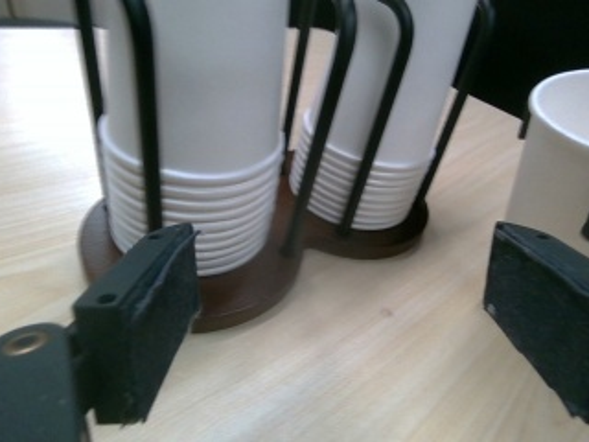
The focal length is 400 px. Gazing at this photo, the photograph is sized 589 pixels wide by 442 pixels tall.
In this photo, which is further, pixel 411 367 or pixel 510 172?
pixel 510 172

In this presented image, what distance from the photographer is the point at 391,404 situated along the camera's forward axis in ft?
0.529

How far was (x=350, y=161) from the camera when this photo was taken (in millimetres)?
200

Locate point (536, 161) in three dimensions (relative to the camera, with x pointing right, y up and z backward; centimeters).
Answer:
(8.7, 2.1, -14.0)

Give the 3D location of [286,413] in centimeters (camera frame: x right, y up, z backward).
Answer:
(-0.3, -7.3, -15.1)

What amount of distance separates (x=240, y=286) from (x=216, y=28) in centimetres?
10.6

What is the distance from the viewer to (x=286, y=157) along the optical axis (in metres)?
0.264

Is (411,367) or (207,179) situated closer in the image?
(207,179)

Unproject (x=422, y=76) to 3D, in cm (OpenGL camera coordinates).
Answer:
(5.8, 6.5, -17.8)

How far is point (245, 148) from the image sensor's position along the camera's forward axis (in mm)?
149

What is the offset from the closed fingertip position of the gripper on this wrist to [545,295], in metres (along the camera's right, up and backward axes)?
(0.036, -0.008, 0.036)

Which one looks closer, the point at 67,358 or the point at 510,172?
the point at 67,358

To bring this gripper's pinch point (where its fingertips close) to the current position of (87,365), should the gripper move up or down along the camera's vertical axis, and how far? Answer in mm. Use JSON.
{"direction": "down", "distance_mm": 17}

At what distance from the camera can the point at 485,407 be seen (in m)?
0.167

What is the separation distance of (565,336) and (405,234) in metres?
0.162

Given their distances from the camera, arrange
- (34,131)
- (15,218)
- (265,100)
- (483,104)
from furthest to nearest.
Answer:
(483,104) → (34,131) → (15,218) → (265,100)

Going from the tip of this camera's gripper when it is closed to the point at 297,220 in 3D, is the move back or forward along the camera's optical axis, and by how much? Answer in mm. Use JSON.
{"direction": "forward", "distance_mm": 73}

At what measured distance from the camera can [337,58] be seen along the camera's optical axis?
13.9 centimetres

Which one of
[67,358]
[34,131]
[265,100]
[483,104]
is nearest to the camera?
[67,358]

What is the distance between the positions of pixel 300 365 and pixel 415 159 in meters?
0.117

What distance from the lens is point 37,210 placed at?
0.686 ft

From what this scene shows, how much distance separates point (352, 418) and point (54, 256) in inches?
5.98

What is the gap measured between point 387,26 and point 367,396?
6.05 inches

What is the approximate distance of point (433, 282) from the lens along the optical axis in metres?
0.222

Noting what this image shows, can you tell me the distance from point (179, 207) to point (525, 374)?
17.4 centimetres

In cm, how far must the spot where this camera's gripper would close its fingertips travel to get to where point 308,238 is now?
10.6

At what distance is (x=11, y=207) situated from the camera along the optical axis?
208 mm
